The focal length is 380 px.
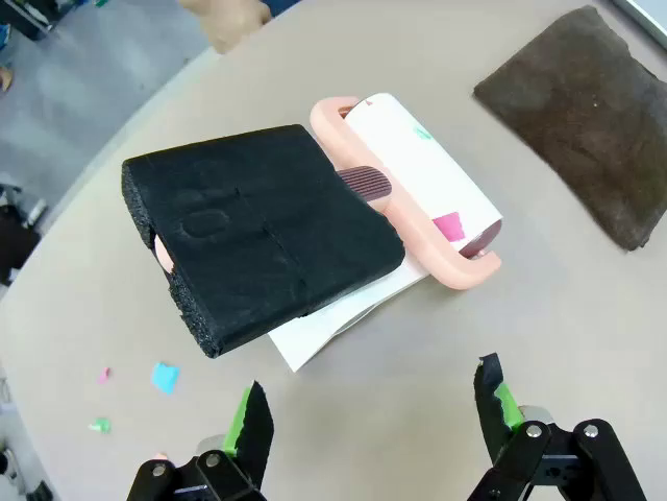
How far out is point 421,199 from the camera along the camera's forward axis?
18.9 centimetres

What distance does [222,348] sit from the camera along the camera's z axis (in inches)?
4.26

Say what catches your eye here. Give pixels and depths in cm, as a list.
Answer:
- blue scrap [163,377]: 26.0 cm

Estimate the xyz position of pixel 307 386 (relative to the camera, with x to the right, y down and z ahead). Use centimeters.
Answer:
(-1.7, 8.6, 23.9)

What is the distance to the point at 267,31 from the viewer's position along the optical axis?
0.983 feet

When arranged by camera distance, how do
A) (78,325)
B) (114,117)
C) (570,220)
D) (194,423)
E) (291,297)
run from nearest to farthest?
1. (291,297)
2. (570,220)
3. (194,423)
4. (78,325)
5. (114,117)

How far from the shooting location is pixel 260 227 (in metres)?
0.13

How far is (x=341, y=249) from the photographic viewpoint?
13.8 cm

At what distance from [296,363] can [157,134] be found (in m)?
0.23

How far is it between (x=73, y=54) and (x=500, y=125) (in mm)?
1956

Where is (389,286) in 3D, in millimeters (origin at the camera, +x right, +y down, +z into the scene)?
(25, 14, 171)

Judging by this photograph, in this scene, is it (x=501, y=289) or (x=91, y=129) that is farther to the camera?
(x=91, y=129)

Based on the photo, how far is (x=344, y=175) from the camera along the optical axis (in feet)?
0.57

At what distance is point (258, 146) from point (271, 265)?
57 millimetres

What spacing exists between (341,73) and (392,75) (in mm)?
40

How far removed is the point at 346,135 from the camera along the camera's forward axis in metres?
0.20

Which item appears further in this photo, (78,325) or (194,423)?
(78,325)

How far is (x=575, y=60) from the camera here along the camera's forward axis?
23.2 centimetres
